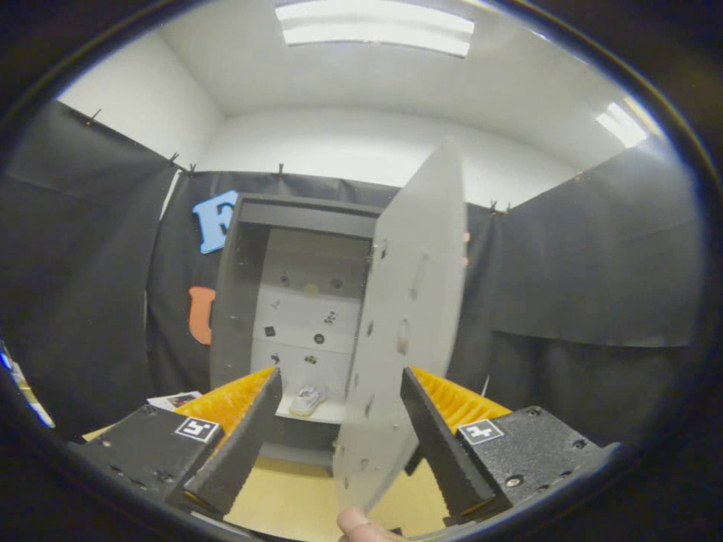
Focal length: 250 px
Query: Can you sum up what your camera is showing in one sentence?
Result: My two gripper jaws are in front of a dark cabinet with its pale door open and a shoe inside, in a space lined with black sheeting, while a fingertip shows at the bottom edge.
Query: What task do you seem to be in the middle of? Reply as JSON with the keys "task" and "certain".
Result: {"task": "opening or closing a cabinet, or handling the shoe in it", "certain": false}
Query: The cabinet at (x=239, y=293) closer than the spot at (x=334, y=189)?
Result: yes
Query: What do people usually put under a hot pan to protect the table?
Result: A trivet or heatproof mat
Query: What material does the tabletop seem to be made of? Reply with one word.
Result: Wood
